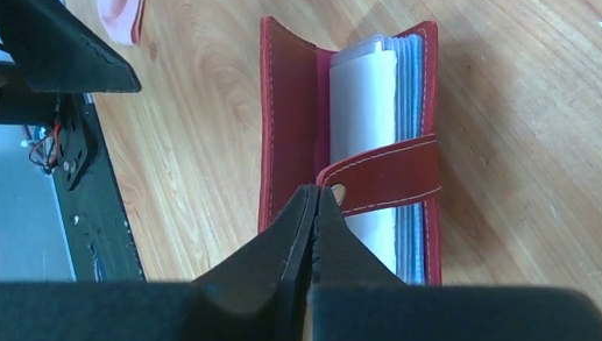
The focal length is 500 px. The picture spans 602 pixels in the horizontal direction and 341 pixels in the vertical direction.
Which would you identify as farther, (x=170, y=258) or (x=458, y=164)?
(x=170, y=258)

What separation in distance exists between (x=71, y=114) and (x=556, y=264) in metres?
0.466

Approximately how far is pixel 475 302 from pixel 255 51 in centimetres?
28.4

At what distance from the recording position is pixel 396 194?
177 mm

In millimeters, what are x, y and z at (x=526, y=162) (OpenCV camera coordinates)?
(84, -3, 182)

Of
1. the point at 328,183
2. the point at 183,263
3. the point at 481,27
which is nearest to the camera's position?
the point at 328,183

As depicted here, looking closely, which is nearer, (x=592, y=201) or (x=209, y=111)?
(x=592, y=201)

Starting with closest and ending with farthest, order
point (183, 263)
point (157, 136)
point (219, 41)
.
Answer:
point (219, 41) < point (183, 263) < point (157, 136)

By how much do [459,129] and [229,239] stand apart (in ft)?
0.571

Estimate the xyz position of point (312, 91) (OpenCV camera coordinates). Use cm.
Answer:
(0.5, -3.5, 22.2)

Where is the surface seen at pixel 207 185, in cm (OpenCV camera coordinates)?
(-6.2, 1.0, 34.3)

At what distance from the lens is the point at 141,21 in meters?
0.416

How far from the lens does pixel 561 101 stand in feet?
0.562

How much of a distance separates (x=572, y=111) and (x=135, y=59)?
35.2cm

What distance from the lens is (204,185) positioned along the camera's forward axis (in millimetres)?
346

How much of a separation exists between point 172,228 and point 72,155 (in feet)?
0.630

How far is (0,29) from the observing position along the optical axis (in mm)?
226

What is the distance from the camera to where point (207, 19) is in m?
0.342

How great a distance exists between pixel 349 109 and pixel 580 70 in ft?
0.295

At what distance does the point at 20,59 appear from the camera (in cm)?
23.4

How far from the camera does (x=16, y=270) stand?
0.665 metres

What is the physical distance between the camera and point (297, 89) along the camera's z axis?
0.213 meters

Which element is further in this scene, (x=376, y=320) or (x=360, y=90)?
(x=360, y=90)
